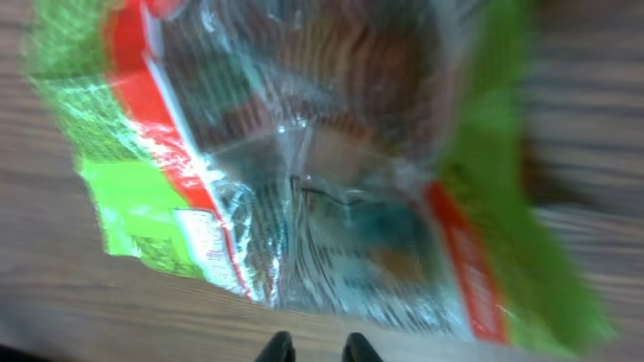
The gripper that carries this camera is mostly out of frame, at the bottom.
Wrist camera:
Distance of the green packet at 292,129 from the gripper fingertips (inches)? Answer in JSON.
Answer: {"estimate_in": 2.1}
